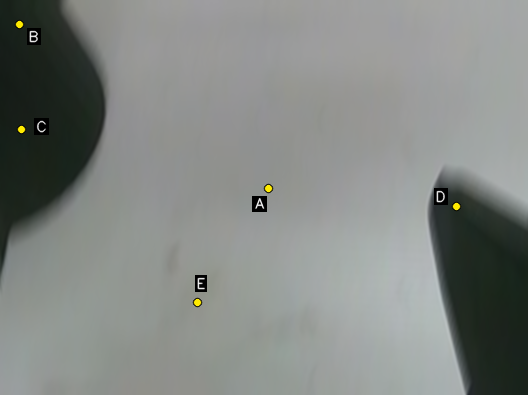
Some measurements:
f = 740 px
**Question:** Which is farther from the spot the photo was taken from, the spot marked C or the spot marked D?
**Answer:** spot marked C

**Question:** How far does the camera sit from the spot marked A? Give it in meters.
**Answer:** 0.498

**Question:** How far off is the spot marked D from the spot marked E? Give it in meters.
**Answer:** 0.361

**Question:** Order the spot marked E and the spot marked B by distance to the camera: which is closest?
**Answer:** spot marked B

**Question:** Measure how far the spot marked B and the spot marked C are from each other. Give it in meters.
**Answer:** 0.065

